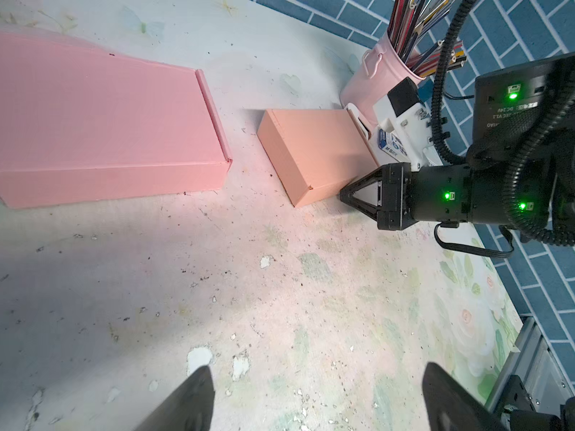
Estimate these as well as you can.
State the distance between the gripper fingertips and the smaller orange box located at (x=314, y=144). About 0.267 m.
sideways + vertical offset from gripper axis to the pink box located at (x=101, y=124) 0.159 m to the left / 0.076 m up.
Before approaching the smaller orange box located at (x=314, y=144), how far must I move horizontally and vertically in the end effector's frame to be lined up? 0.002 m to the right / 0.046 m up.
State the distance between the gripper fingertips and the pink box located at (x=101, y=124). About 0.224 m.
